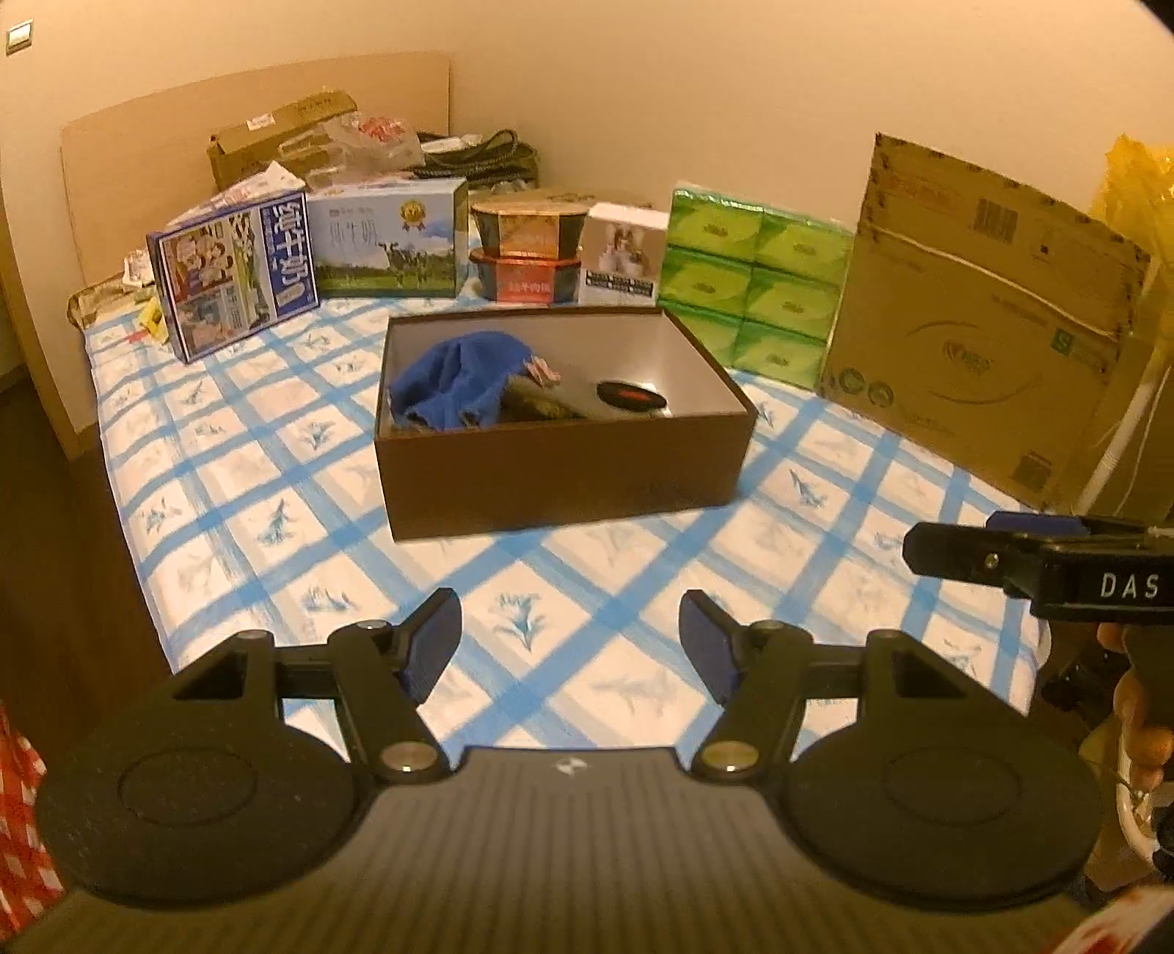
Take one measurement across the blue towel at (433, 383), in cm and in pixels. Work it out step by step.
True size ~ 12.9 cm
Edges: (388, 388), (509, 376)
Size in the image = sqrt((509 - 388)**2 + (388 - 376)**2) = 122 px
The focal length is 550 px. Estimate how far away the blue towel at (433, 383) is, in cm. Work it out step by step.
Depth = focal length * true size / size in the image = 550 * 12.9 / 122 = 58.2 cm
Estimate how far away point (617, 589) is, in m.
0.46
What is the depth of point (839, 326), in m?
0.69
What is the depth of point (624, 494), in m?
0.51
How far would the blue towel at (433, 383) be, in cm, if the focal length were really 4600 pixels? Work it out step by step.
Depth = focal length * true size / size in the image = 4600 * 12.9 / 122 = 486.4 cm
